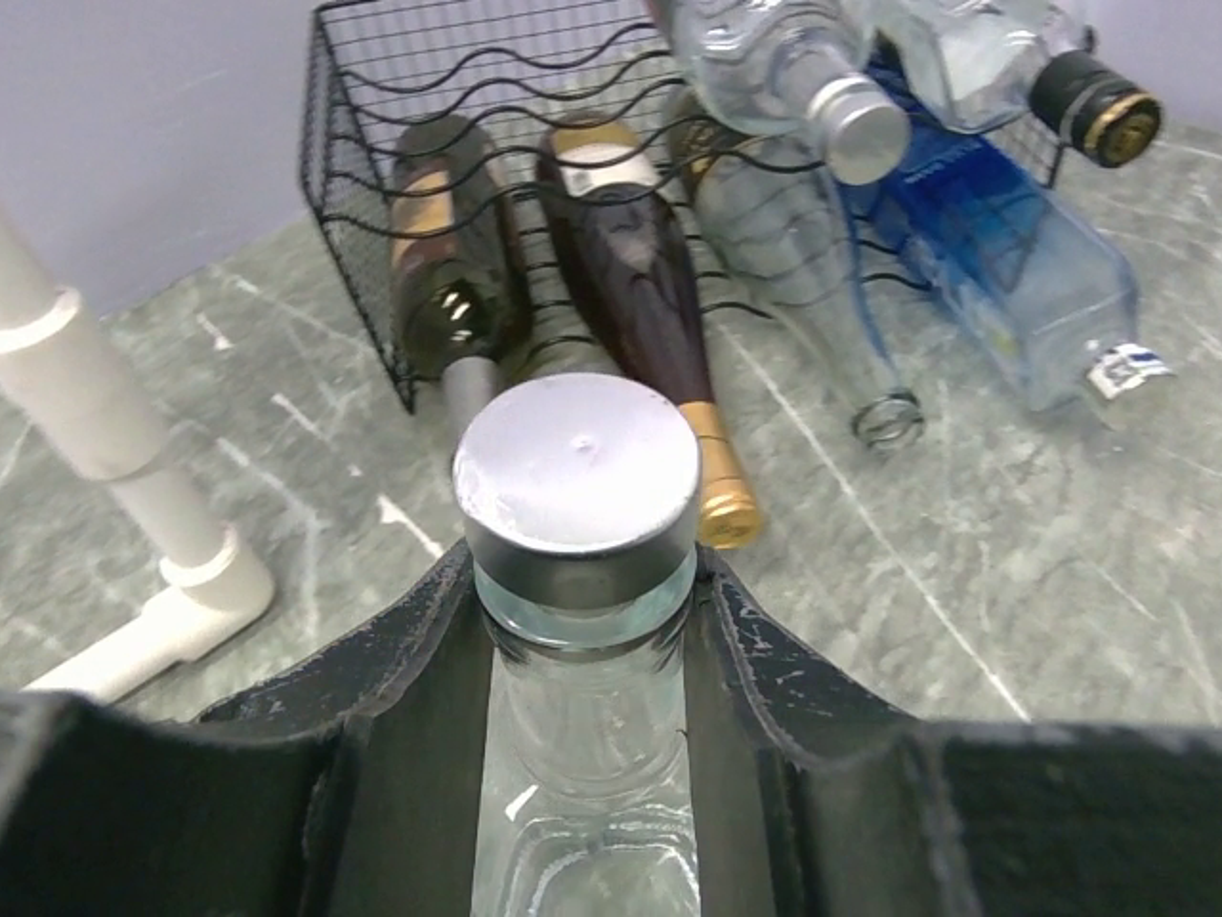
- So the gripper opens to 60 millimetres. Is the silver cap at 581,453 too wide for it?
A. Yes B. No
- B
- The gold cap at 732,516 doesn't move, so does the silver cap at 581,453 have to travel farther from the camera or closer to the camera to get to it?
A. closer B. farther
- B
